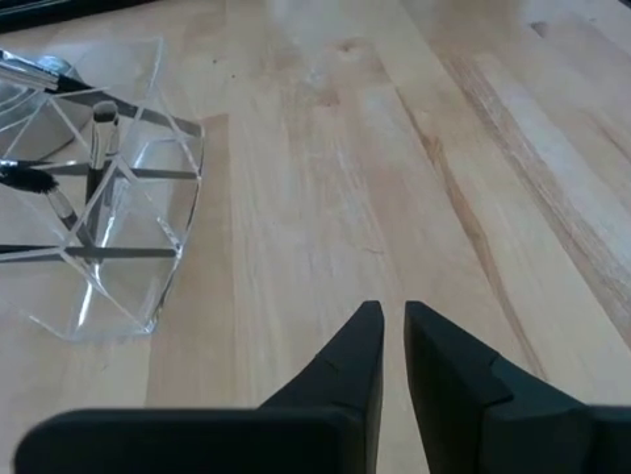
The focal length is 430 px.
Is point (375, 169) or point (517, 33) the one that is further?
point (517, 33)

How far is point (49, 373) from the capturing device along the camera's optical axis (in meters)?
0.24

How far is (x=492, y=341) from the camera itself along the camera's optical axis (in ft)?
0.67

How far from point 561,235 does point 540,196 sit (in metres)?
0.03

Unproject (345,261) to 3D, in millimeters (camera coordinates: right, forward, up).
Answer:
(18, 250, -14)

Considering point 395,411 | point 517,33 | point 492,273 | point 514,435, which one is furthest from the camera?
point 517,33

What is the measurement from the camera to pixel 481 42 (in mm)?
375

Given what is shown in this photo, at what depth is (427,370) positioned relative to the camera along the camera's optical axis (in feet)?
0.26

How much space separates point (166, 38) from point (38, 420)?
1.348 ft

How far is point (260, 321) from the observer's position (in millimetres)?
235

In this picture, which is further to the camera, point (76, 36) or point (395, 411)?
point (76, 36)

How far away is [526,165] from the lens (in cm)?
27.1

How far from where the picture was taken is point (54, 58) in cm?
41.3

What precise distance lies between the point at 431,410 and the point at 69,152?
0.39 meters

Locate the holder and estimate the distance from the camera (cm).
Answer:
(136, 265), 27.9 cm

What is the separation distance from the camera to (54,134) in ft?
1.23

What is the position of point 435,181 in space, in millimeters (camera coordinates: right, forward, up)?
(80, 278, 37)

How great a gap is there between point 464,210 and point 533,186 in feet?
0.16
